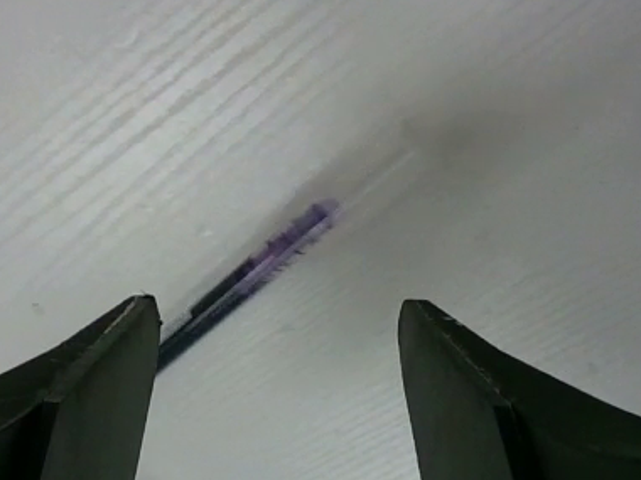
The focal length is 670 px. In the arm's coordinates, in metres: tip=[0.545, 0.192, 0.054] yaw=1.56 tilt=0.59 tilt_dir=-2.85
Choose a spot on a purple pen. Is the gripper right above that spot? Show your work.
Purple pen: at (317, 219)
Where the gripper would land: (309, 247)
Gap right in the picture ≈ 0.003 m
Gap up in the picture ≈ 0.008 m
Picture right, in the arm's axes = (cos(yaw), sin(yaw)) = (cos(1.56), sin(1.56)) = (0.011, 1.000)
Picture up, in the arm's axes = (-sin(yaw), cos(yaw)) = (-1.000, 0.011)
Move = gap right * picture right + gap up * picture up = 0.003 * (0.011, 1.000) + 0.008 * (-1.000, 0.011) = (-0.008, 0.003) m
New position = tip + move = (0.545, 0.192) + (-0.008, 0.003) = (0.537, 0.195) m
Length of the move = sqrt((-0.008)^2 + 0.003^2) = 0.009 m
Lined up (within 0.02 m)? 0.009 < 0.02, so yes
